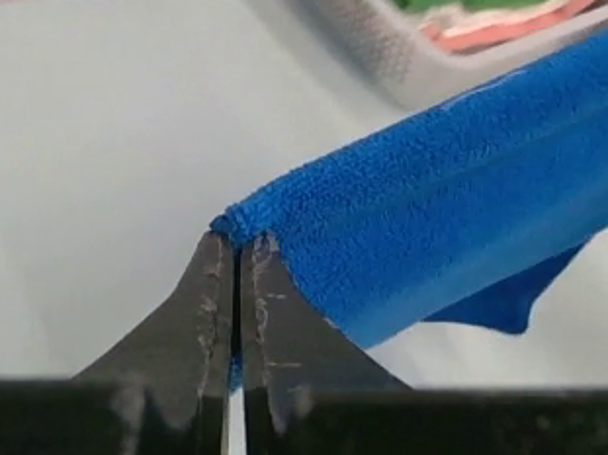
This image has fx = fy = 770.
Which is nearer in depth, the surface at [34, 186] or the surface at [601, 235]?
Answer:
the surface at [34, 186]
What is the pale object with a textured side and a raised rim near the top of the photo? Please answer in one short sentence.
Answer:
It is a plastic basket.
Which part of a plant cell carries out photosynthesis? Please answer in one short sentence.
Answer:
The chloroplast carries out photosynthesis.
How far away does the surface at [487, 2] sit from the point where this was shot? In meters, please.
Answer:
0.776 m
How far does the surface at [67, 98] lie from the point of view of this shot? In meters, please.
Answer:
0.627 m
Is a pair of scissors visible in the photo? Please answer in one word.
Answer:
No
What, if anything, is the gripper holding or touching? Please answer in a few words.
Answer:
A blue cloth
